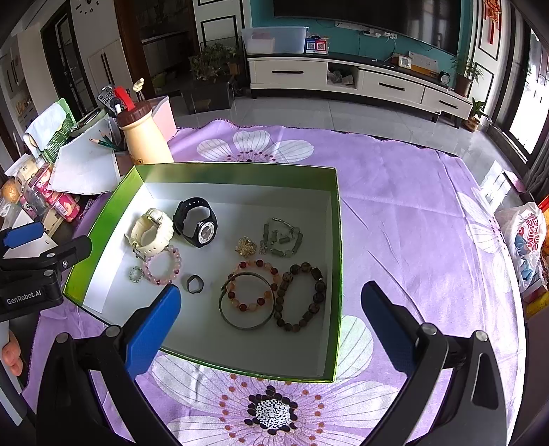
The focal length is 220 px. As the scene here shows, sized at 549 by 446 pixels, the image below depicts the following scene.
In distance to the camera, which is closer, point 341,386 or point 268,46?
point 341,386

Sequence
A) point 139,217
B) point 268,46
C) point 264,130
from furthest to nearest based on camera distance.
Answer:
point 268,46, point 264,130, point 139,217

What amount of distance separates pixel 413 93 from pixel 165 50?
314.8cm

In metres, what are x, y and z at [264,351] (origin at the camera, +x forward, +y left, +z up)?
(0.182, 0.010, -0.123)

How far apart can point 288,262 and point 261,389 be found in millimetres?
140

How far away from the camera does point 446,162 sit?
357 millimetres

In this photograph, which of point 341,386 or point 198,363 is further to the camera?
point 341,386

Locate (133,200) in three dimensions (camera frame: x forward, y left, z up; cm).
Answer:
(26.7, 20.4, 3.3)

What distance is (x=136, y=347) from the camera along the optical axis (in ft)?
0.20

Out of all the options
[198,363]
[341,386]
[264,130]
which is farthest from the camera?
[264,130]

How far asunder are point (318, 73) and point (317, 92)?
0.19 m

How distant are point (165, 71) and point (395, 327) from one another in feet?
11.45

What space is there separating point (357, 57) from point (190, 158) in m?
1.79

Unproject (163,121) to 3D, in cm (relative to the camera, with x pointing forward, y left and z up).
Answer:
(38.4, 23.6, 21.8)

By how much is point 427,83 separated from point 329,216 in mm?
1854

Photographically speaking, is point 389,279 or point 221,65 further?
point 221,65

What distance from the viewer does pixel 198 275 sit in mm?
234

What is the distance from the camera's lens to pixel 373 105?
1.50 m

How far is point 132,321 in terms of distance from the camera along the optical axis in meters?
0.07

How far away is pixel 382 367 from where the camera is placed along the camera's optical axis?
16.3cm

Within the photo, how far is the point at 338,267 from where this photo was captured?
16.0cm

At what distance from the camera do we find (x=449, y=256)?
0.751 feet

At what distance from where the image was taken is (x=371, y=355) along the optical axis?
17.2cm
